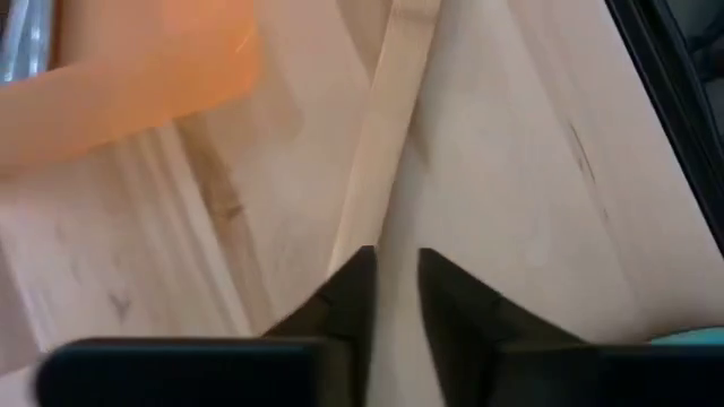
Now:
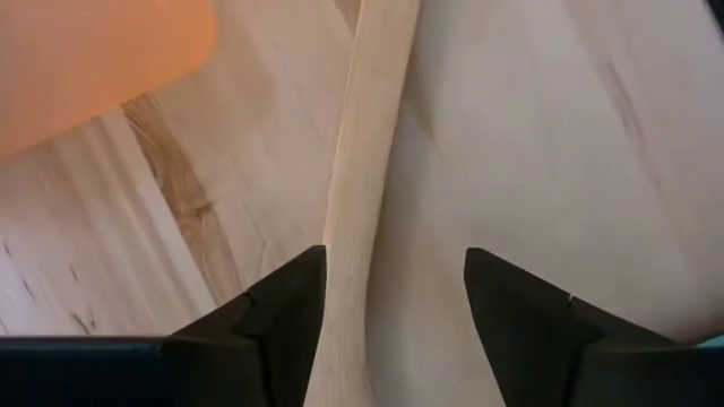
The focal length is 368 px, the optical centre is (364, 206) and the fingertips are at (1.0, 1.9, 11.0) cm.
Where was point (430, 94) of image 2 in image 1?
[428, 133]
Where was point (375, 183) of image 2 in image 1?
[381, 200]
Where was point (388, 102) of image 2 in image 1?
[396, 135]
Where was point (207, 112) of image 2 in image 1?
[245, 131]
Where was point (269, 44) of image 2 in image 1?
[301, 82]
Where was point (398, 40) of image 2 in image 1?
[406, 88]
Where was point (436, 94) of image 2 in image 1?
[433, 133]
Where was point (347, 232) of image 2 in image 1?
[355, 239]
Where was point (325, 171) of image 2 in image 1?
[339, 187]
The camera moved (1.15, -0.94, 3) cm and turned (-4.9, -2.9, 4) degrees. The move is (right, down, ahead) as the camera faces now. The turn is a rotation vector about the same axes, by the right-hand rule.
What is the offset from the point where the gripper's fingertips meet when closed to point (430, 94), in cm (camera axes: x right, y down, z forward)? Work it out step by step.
Same point in image 1: (428, 133)
Lens distortion: small
Corrected for the turn = (428, 133) rotated by (4.9, 2.9, -4) degrees = (442, 94)
Disparity in x = 442 - 430 = 12 px
Pixels from centre = 442 - 364 = 78 px
Depth = (focal length * move right - pixels from centre * move ahead) / disparity = (368 * 1.15 - 78 * 3) / 12 = (423.2 - 234) / 12 = 189.2 / 12 = 15.8 cm
Right of the camera = (x - centre x) * depth / focal length = (430 - 364) * 15.8 / 368 = 2.8 cm
Down from the camera = (y - centre y) * depth / focal length = (94 - 206) * 15.8 / 368 = -4.8 cm
Offset = (right, down, depth) - fingertips = (2.8, -4.8, 15.8) - (1.0, 1.9, 11.0) = (1.8, -6.7, 4.8) cm
Between the fingers? no
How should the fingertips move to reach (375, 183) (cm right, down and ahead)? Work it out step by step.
Same point in image 1: (381, 200)
Lens distortion: small
Corrected for the turn = (381, 200) rotated by (4.9, 2.9, -4) degrees = (398, 166)
Disparity in x = 398 - 375 = 23 px
Pixels from centre = 398 - 364 = 34 px
Depth = (focal length * move right - pixels from centre * move ahead) / disparity = (368 * 1.15 - 34 * 3) / 23 = (423.2 - 102) / 23 = 321.2 / 23 = 14.0 cm
Right of the camera = (x - centre x) * depth / focal length = (375 - 364) * 14.0 / 368 = 0.4 cm
Down from the camera = (y - centre y) * depth / focal length = (183 - 206) * 14.0 / 368 = -0.9 cm
Offset = (right, down, depth) - fingertips = (0.4, -0.9, 14.0) - (1.0, 1.9, 11.0) = (-0.6, -2.8, 3.0) cm
Between the fingers? no
